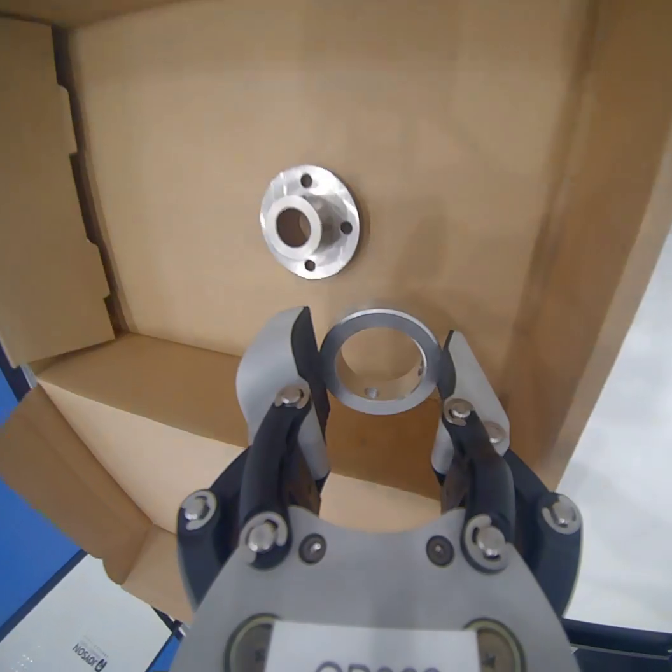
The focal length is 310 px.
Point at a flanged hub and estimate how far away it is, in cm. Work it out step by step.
Position in the image: (314, 250)
Edges: (290, 168), (330, 276)
Size in pixels = √((330 − 290)² + (276 − 168)²) = 115 px
Actual size ≈ 5.7 cm
Depth = focal length × actual size ÷ size in pixels = 310 × 5.7 ÷ 115 = 15.4 cm
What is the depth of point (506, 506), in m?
0.066
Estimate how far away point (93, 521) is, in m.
0.254
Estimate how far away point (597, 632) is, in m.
0.248
